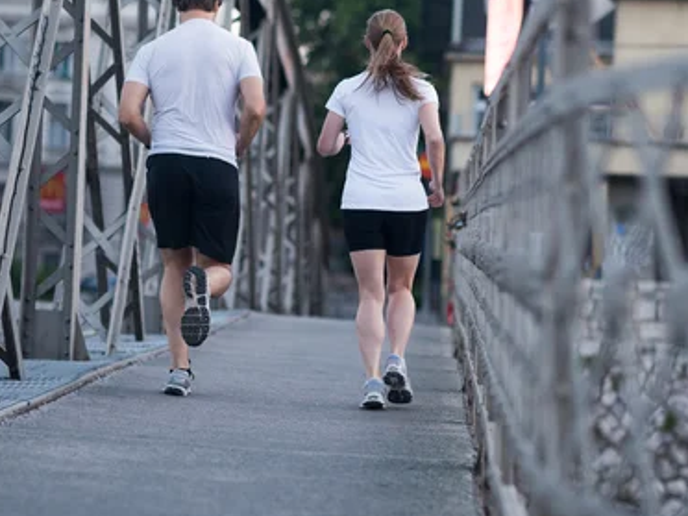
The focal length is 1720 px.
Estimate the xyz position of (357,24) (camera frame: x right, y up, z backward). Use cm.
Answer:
(37, 613, -4511)

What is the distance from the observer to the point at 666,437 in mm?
23676

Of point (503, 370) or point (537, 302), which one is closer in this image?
point (537, 302)

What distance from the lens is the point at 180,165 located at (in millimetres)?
7537

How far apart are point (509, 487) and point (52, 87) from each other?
217ft

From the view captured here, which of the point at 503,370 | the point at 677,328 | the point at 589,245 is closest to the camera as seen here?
the point at 677,328

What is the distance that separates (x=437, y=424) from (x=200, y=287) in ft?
3.87

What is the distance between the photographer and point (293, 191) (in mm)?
29727

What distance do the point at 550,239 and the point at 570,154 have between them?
0.20m

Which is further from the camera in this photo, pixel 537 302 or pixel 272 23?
pixel 272 23

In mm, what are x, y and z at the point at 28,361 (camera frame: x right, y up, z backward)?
(-1580, -519, -8598)

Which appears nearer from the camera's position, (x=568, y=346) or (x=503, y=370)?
(x=568, y=346)

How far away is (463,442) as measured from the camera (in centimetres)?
644

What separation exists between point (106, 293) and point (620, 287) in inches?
300

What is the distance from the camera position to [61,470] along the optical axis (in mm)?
5163

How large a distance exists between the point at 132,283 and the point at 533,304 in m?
7.27

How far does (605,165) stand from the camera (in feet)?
10.7

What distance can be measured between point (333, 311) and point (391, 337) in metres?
43.4

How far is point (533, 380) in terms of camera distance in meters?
3.37

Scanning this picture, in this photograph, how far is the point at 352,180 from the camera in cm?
769

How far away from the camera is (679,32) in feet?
120

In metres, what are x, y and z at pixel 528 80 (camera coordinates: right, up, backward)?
(0.51, 0.49, -4.76)

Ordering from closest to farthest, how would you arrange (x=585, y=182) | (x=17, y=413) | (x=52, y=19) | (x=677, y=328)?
(x=677, y=328) → (x=585, y=182) → (x=17, y=413) → (x=52, y=19)
